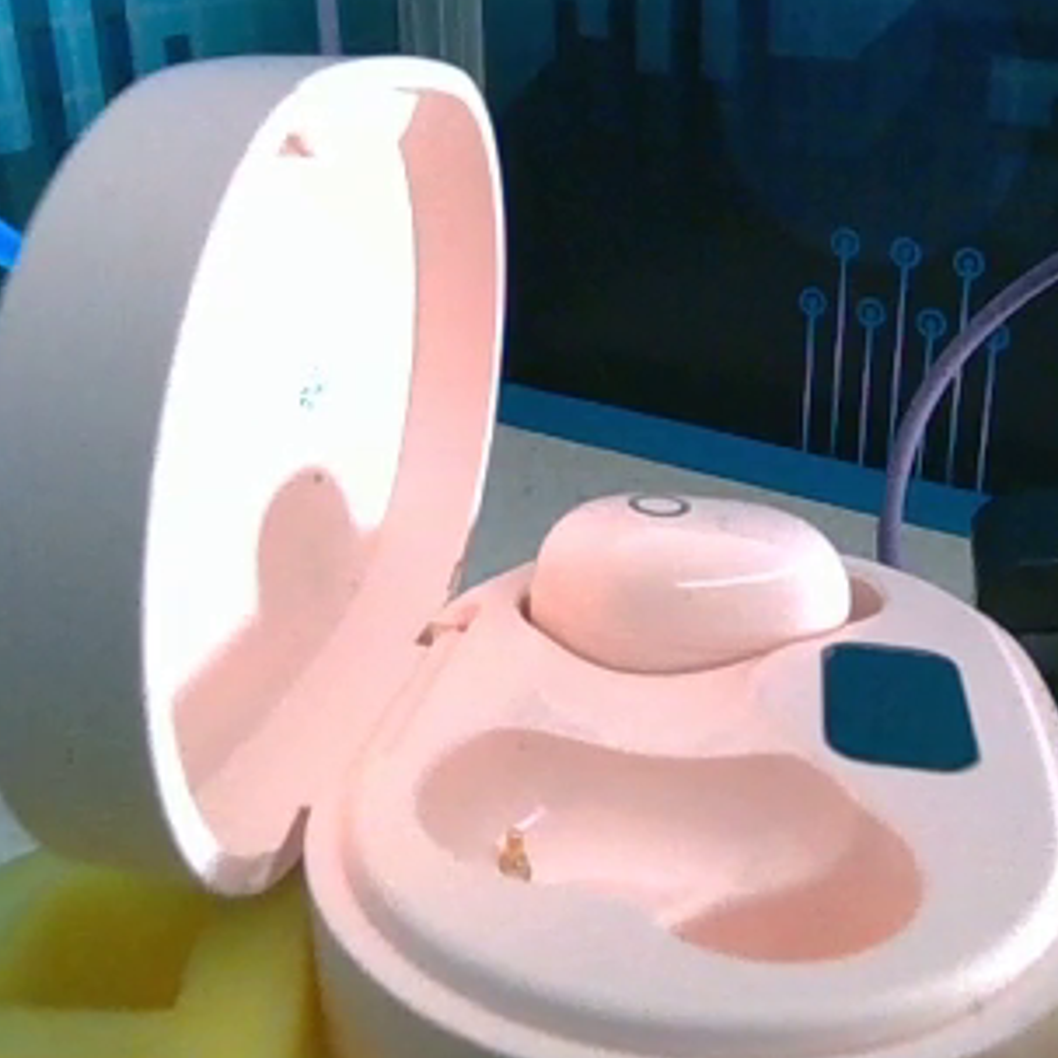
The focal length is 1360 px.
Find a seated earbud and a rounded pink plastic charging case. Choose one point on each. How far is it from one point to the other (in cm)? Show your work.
Seated earbud: pixel (647, 581), depth ≈ 8.3 cm
Rounded pink plastic charging case: pixel (633, 930), depth ≈ 5.6 cm
Offset in the image plane ≈ 1.0 cm
Depth offset = 8.3 − 5.6 = 2.7 cm
Distance = √(offset in the image plane² + depth offset²) = √(1.0² + 2.7²) = 2.9 cm
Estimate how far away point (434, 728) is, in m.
0.072
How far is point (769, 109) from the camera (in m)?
0.776
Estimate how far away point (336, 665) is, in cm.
8.4
